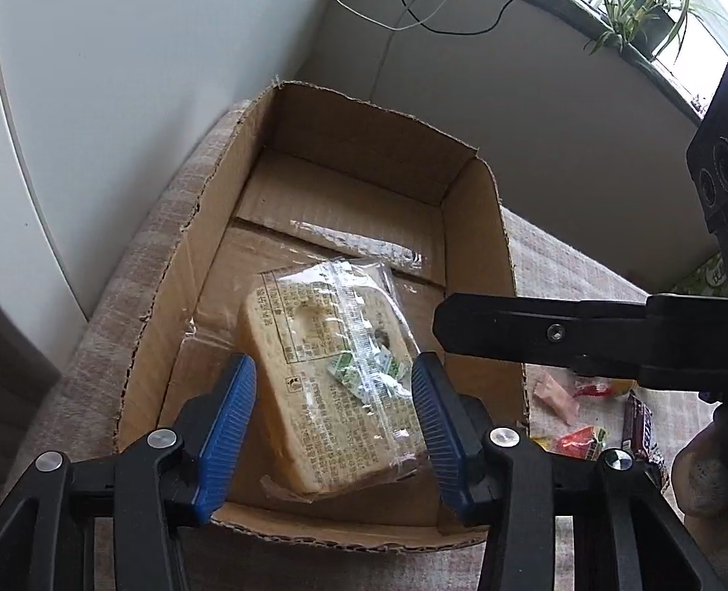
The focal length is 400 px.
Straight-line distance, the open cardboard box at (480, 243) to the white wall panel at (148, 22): 23.5 cm.
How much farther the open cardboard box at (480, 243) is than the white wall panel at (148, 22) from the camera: 12.8 cm.
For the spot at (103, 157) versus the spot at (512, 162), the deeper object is the spot at (512, 162).
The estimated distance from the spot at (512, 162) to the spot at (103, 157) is 72.8 cm.
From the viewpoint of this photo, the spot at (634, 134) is 60.2 cm away.
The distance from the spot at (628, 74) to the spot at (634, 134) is 13.1 cm.
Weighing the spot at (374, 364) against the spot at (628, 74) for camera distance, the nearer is the spot at (374, 364).
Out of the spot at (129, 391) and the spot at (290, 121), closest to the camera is the spot at (129, 391).
